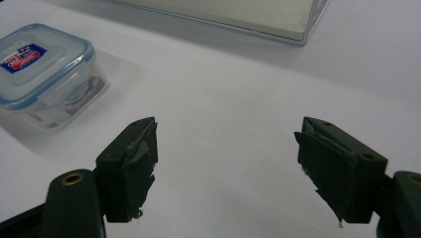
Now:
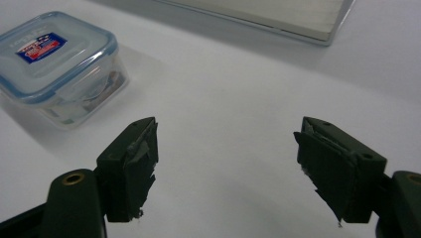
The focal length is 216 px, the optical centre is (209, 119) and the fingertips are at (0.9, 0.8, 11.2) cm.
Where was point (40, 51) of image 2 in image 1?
[22, 61]
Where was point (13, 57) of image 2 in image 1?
out of view
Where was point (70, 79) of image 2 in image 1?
[51, 85]
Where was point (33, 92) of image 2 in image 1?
[16, 99]
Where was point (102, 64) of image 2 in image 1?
[81, 70]
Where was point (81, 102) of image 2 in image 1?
[64, 106]
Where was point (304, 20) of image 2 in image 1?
[279, 21]
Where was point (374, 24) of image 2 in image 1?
[346, 22]
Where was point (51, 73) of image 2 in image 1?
[33, 81]
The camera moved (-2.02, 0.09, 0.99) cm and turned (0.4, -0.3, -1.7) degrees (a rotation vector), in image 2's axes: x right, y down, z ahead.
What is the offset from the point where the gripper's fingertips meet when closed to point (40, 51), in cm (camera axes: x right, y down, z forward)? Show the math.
Same point in image 1: (22, 61)
Lens distortion: small
With the camera's turn undone = (22, 61) rotated by (-0.4, 0.3, 1.7) degrees = (26, 57)
Disparity in x = 26 - 40 = -14 px
Pixels from centre = 26 - 209 = -183 px
Depth = (focal length × move right - pixels from centre × move ahead) / disparity = (216 × (-2.02) - (-183) × 0.99) / (-14) = (-436.32 - (-181.17)) / (-14) = -255.15 / (-14) = 18.2 cm
Right of the camera ≈ -14.4 cm
Down from the camera ≈ -5.8 cm
From the fingertips = (right, down, depth) - fingertips = (-14.4, -5.8, 18.2) - (0.9, 0.8, 11.2) = (-15.3, -6.6, 7.0) cm
Would the fingertips close on that exact spot? no
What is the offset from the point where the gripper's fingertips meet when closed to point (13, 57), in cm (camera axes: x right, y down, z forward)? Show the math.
Same point in image 1: out of view, so can't triangulate
Estimated depth ≈ 18.5 cm
Right of the camera = (x - centre x) × depth / focal length = (13 - 209) × 18.5 / 216 = -16.8 cm
Down from the camera = (y - centre y) × depth / focal length = (57 - 119) × 18.5 / 216 = -5.3 cm
From the fingertips = (right, down, depth) - fingertips = (-16.8, -5.3, 18.5) - (0.9, 0.8, 11.2) = (-17.7, -6.1, 7.3) cm
Would the fingertips close on that exact spot? no
